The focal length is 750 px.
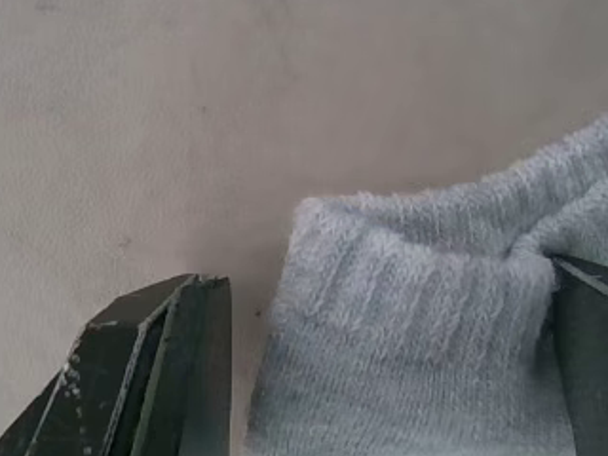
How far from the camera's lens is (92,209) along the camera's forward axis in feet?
0.340

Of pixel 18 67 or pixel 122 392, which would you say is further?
pixel 18 67

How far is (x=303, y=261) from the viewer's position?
0.314ft

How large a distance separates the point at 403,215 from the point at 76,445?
5.0cm

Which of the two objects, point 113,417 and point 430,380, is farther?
point 430,380

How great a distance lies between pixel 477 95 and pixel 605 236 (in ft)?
0.080

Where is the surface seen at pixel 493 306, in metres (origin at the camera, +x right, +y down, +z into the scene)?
(0.024, 0.010, 0.093)

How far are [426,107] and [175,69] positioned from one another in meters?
0.033

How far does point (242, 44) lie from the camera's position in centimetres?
9.9

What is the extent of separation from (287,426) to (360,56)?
1.94 inches

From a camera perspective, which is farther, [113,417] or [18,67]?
[18,67]

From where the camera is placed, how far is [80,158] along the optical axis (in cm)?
10.2

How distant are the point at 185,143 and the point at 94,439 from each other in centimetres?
4.8

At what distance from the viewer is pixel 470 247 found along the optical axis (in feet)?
0.316

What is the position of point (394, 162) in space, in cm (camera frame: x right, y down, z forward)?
(1.2, -0.9, 9.8)

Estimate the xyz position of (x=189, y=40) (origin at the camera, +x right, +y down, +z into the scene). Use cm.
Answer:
(-1.5, -2.4, 9.9)

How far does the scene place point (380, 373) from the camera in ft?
0.309

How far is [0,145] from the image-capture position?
0.337 feet

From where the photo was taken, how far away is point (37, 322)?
0.352 feet

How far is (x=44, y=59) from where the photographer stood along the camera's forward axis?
0.329 ft

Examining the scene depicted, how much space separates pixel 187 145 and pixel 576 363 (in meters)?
0.057
